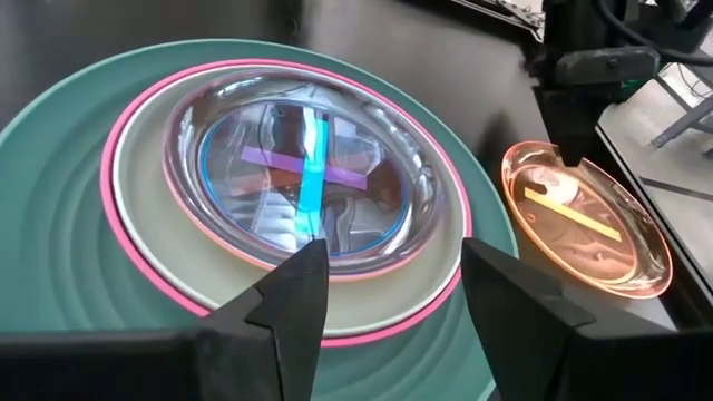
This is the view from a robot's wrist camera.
Input: How far off is the plate seen at 75,287 from the hand's fingertips? Don't use digits.
Output: Twelve centimetres
